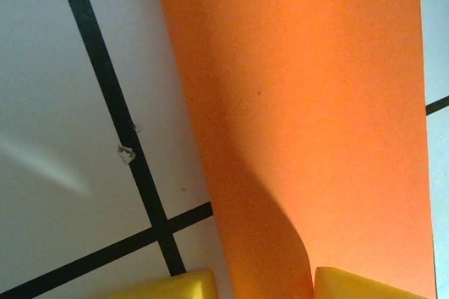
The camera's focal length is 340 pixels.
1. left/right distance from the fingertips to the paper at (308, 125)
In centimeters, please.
1.2cm right
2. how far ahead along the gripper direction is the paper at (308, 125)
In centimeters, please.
1.5cm
